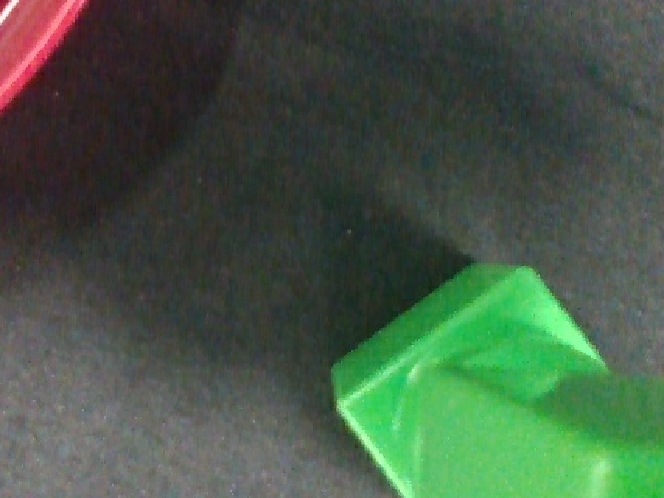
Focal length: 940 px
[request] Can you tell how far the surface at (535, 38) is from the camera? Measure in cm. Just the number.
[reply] 15.7
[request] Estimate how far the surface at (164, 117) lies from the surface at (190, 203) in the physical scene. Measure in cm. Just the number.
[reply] 1.5
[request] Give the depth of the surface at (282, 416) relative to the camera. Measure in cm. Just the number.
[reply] 15.8
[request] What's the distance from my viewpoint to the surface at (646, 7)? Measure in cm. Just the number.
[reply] 15.7
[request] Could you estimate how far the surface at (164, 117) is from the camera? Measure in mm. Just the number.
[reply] 157
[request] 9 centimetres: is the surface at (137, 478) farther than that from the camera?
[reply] Yes.
